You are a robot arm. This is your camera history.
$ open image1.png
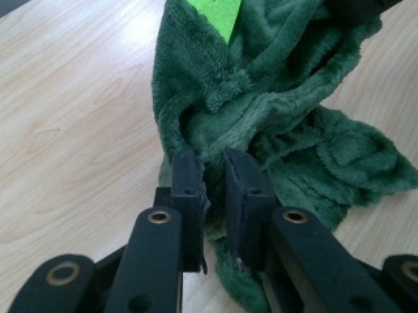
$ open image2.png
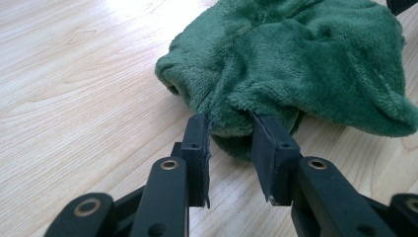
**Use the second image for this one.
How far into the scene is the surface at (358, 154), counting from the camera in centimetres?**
The surface at (358, 154) has a depth from the camera of 14.4 centimeters.

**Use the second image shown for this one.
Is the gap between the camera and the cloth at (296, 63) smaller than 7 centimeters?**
no

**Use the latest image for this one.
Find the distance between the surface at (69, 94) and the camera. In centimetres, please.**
From where the picture was taken, the surface at (69, 94) is about 18.1 centimeters away.

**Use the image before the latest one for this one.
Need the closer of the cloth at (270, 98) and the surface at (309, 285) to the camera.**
Of the two, the cloth at (270, 98) and the surface at (309, 285), the one nearest the camera is the surface at (309, 285).

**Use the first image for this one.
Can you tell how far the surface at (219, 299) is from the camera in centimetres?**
Along the camera's viewing axis, the surface at (219, 299) is 17.6 centimeters out.

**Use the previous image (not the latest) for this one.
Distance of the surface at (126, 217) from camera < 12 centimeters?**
no

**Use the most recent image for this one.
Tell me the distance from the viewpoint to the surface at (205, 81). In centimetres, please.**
The z-distance from the camera to the surface at (205, 81) is 10.8 centimeters.

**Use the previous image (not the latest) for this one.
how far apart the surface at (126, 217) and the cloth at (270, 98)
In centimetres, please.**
The cloth at (270, 98) lies at a distance from the surface at (126, 217) of about 13.6 centimeters.

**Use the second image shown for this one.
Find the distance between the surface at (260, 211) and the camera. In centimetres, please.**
The camera is separated from the surface at (260, 211) by 12.8 centimeters.

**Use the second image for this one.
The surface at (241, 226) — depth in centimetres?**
The camera is separated from the surface at (241, 226) by 12.4 centimeters.

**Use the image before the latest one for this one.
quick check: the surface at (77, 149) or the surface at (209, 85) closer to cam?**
Of the surface at (209, 85) and the surface at (77, 149), the one nearer the lens is the surface at (209, 85).

